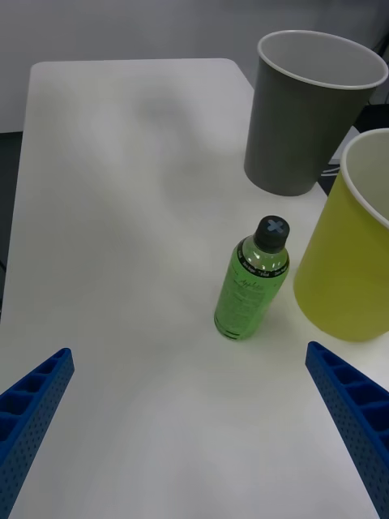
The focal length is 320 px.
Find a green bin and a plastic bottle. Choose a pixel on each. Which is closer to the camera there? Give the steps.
Green bin: pixel (349, 276), depth ≈ 36.6 cm
Plastic bottle: pixel (252, 284), depth ≈ 33.3 cm
Compare the depths: 33.3 < 36.6
Closer: plastic bottle
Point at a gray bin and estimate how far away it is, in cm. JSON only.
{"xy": [301, 130], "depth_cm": 51.5}
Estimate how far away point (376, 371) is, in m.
0.440
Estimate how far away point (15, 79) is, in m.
1.652
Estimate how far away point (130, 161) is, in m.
0.668
